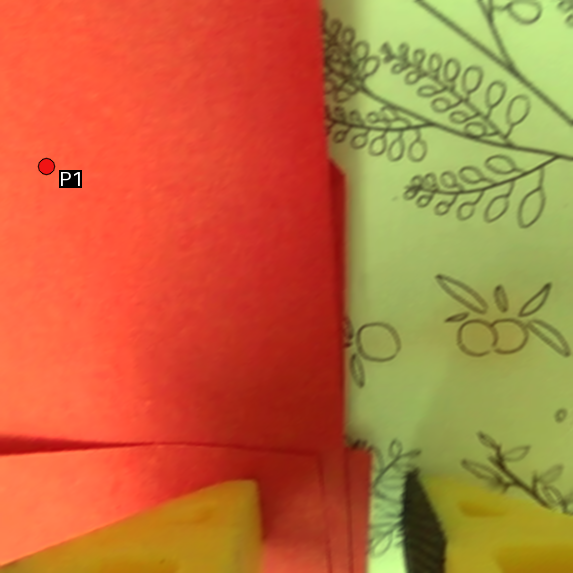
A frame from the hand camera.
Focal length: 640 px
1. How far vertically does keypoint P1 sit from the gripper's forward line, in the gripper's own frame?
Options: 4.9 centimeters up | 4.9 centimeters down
4.9 centimeters up
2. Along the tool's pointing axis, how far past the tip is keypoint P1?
0.7 centimeters.
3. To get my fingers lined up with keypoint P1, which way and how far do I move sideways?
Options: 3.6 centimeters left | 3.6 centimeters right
3.6 centimeters left
